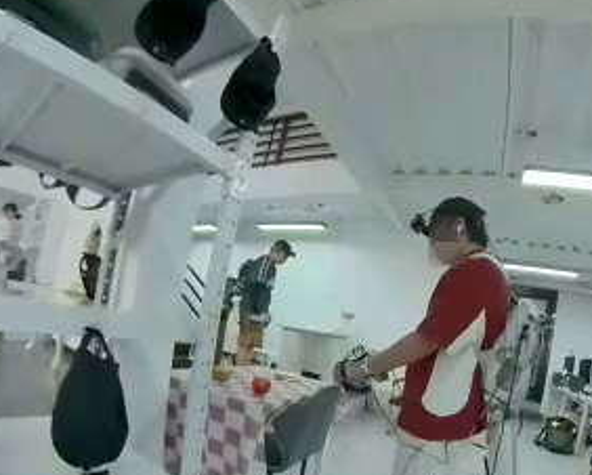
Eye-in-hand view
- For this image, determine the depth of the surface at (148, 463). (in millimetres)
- 684 mm.
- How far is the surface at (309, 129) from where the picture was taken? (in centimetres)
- 451.0 cm.
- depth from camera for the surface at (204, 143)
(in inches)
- 30.0 in.
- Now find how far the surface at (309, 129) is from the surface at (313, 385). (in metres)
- 3.768 m.
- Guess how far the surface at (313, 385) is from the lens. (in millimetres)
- 1490 mm.
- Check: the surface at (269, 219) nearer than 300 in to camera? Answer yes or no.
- Yes.
